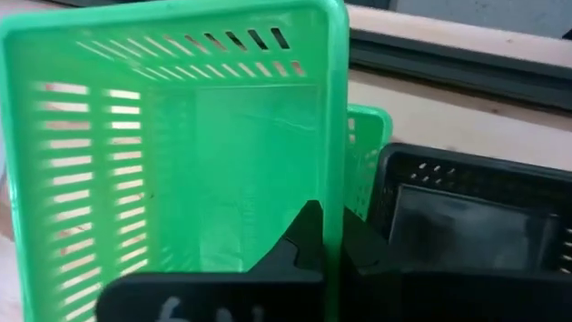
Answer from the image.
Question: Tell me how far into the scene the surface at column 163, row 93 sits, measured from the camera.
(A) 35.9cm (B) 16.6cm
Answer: B

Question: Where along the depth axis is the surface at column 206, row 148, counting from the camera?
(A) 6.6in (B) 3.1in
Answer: A

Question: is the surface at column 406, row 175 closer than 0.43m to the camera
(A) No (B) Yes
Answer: B

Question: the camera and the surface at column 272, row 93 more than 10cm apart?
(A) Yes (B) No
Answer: A

